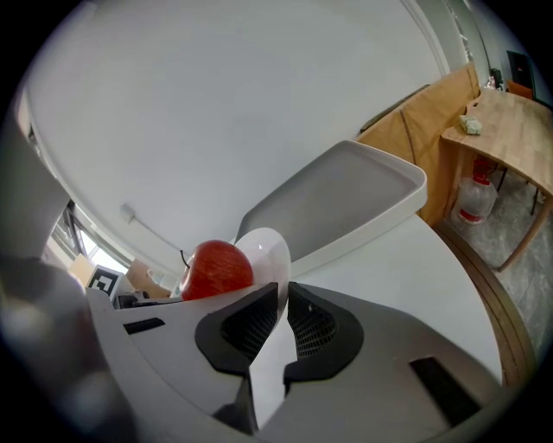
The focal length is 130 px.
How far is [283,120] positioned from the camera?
1.274 feet

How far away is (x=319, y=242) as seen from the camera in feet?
0.664

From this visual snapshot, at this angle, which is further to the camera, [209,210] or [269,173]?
[209,210]

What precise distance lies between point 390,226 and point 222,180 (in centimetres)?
53.4

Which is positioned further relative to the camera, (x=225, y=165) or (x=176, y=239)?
(x=176, y=239)

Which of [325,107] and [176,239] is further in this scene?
[176,239]

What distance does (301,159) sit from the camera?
47.6 cm

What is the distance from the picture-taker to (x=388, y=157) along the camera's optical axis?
160 mm

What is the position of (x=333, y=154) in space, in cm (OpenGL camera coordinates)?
(13.7, 17.3, -30.6)

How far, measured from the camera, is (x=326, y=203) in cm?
24.2

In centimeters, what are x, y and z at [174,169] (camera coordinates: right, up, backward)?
(-42.4, 20.7, -41.7)

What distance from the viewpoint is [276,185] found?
1.725 ft

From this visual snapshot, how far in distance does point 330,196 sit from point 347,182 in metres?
0.045

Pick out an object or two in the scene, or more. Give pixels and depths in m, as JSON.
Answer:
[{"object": "tray", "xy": [346, 195], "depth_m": 0.219}]

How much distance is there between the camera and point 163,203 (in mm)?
487

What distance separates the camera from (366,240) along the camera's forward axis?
14.1cm

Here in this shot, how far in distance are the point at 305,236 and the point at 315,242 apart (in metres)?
0.027

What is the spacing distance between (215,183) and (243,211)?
16.9 cm
